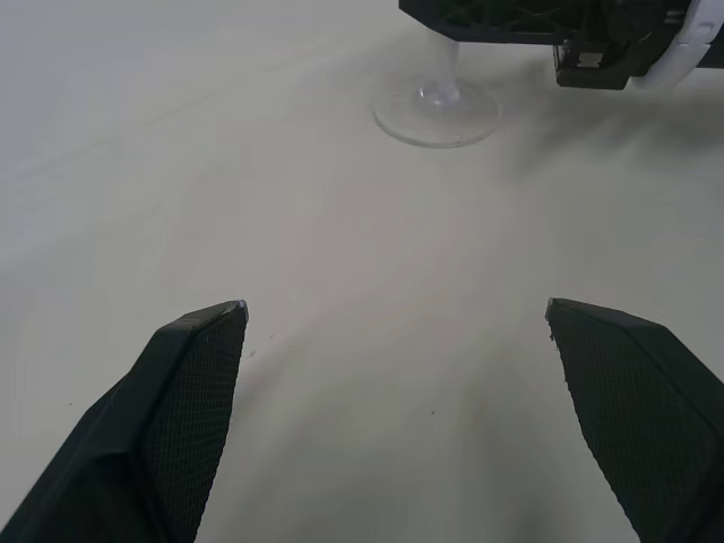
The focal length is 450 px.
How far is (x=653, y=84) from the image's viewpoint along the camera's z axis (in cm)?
17.6

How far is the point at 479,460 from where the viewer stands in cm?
12.3

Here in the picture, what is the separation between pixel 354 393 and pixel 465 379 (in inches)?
1.39

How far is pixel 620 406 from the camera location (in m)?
0.07

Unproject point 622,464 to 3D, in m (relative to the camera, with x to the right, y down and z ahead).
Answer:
(0.044, 0.032, 0.074)

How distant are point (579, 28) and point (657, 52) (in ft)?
0.10

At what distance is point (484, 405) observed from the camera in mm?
133

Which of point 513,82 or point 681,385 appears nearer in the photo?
point 681,385

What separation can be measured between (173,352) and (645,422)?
0.07m

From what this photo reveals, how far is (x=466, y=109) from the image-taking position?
0.25 meters

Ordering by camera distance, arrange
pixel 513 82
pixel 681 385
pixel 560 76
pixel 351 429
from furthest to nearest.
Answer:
pixel 513 82
pixel 560 76
pixel 351 429
pixel 681 385

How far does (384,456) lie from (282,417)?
0.103ft

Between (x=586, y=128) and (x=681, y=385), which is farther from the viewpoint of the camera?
(x=586, y=128)

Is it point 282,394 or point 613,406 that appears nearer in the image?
point 613,406

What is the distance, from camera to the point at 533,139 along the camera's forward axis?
0.749ft

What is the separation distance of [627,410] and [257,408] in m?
0.09

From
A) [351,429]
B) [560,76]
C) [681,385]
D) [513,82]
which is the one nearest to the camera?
[681,385]

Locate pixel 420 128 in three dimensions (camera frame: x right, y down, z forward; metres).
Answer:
(0.032, -0.078, 0.236)

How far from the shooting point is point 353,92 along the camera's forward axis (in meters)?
0.26

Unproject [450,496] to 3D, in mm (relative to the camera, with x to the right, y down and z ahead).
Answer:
(24, 60, 119)

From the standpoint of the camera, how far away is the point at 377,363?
5.82 inches

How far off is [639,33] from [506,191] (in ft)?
0.25

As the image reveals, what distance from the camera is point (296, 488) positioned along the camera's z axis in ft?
0.36
